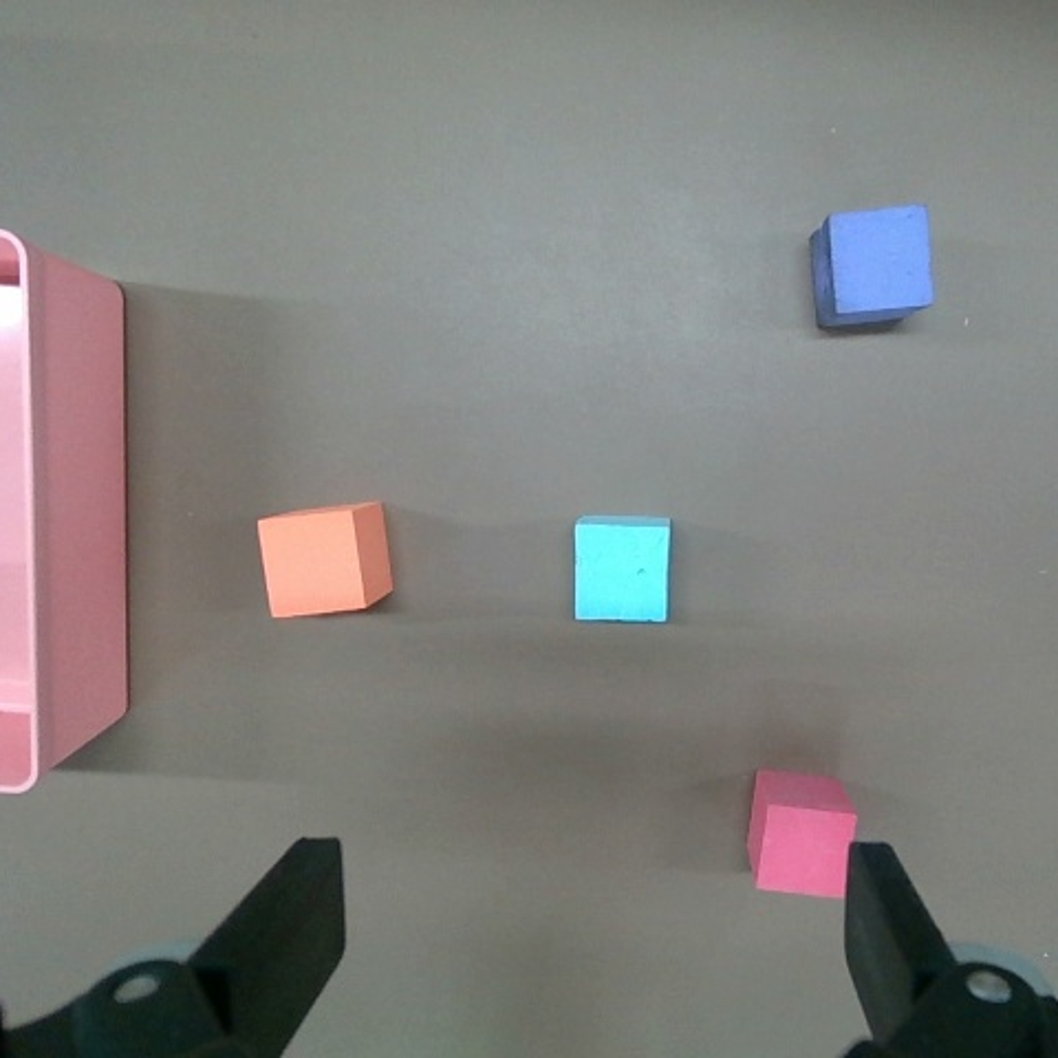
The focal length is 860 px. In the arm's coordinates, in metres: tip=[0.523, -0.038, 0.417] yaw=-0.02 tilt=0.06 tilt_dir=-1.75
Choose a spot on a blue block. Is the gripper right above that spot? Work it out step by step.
Blue block: pixel (624, 552)
Spot straight below the gripper: (642, 550)
Gap right in the image ≈ -0.011 m
Gap up in the image ≈ 0.000 m
Image right, in the arm's axes = (cos(yaw), sin(yaw)) = (cos(-0.02), sin(-0.02)) = (1.000, -0.020)
Image up, in the arm's axes = (-sin(yaw), cos(yaw)) = (0.020, 1.000)
Move = gap right · image right + gap up · image up = -0.011 · (1.000, -0.020) + 0.000 · (0.020, 1.000) = (-0.011, 0.000) m
Target = tip + move = (0.523, -0.038) + (-0.011, 0.000) = (0.512, -0.038) m
Distance to move = √((-0.011)² + 0.000²) = 0.011 m
Lined up (within 0.02 m)? 0.011 < 0.02, so yes
